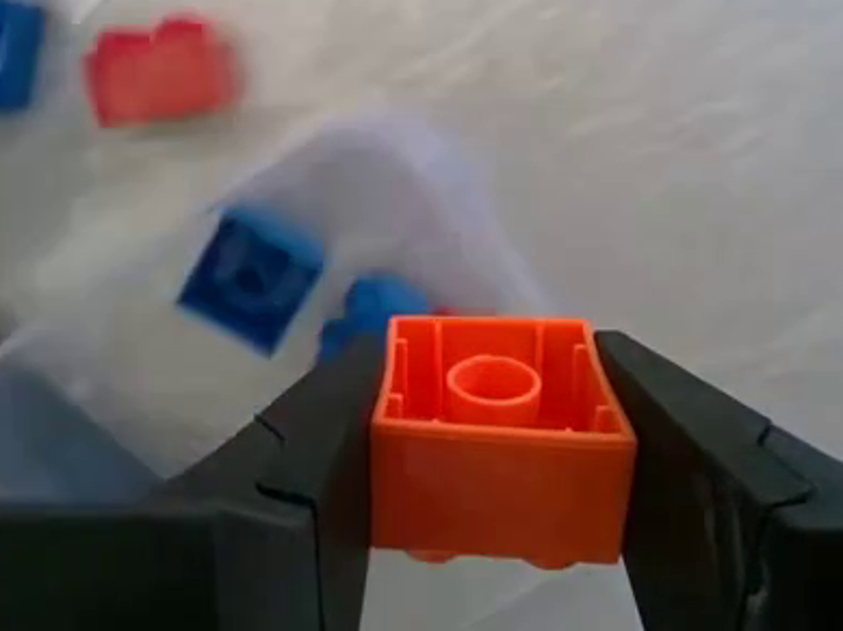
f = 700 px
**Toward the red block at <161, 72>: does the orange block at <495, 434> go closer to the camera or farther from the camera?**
farther

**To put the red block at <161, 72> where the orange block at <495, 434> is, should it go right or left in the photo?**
right

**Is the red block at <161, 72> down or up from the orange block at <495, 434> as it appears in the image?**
up

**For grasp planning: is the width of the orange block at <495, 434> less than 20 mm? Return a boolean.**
false

